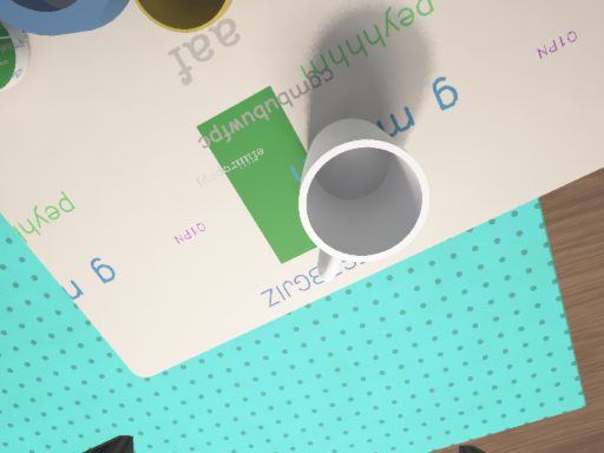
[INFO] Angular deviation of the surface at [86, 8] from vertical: 90°
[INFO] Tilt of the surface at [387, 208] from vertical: 5°
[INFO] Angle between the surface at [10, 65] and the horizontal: 90°
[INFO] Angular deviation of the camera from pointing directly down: 23°
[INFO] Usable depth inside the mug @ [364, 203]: 3.7 in
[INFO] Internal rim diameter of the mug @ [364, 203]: 3.1 in
